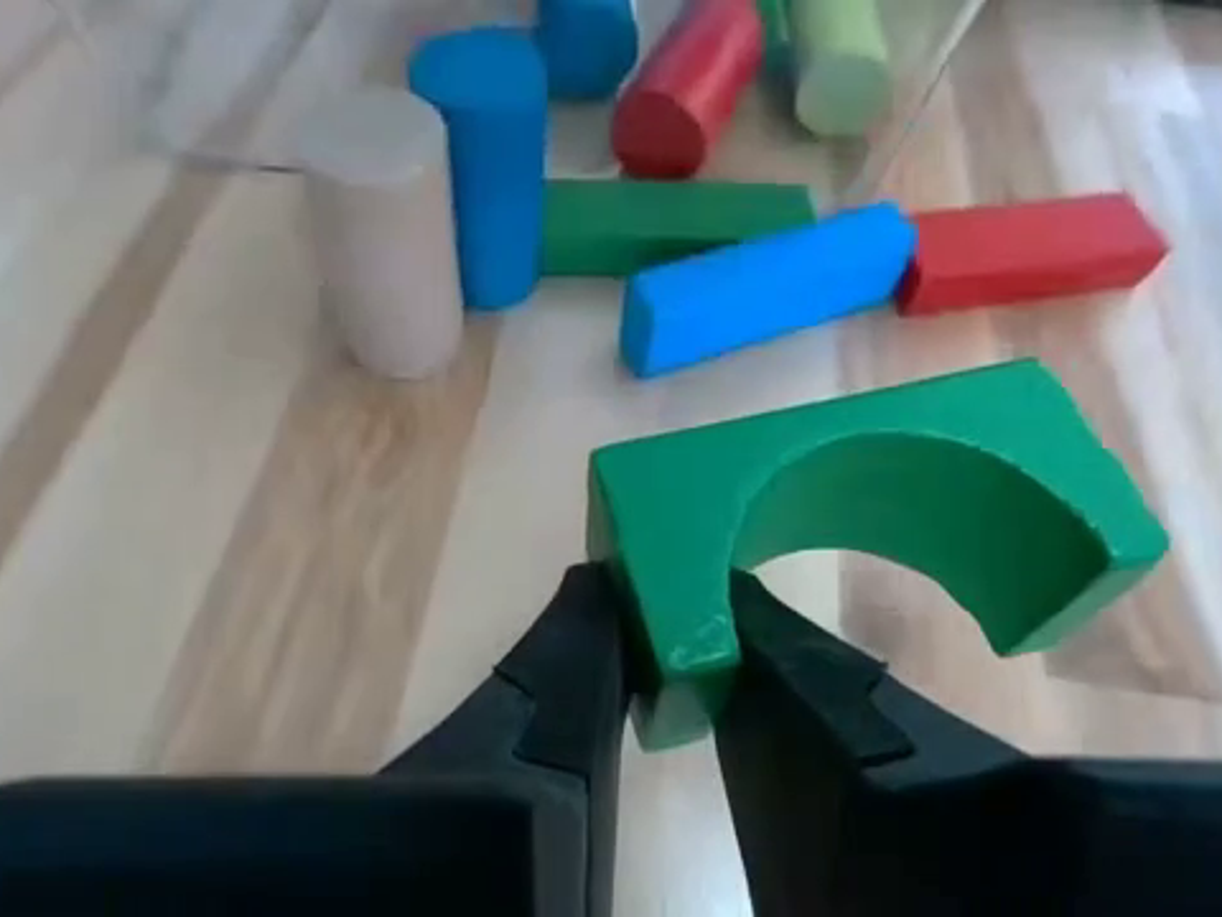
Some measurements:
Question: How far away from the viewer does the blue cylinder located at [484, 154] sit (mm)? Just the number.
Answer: 177

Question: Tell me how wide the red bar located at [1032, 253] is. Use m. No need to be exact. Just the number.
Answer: 0.03

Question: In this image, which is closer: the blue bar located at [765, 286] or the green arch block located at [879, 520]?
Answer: green arch block

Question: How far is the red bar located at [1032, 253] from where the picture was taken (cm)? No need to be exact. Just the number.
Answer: 22

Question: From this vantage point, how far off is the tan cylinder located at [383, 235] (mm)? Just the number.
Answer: 168

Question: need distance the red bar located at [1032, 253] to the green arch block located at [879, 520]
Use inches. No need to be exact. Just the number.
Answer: 6

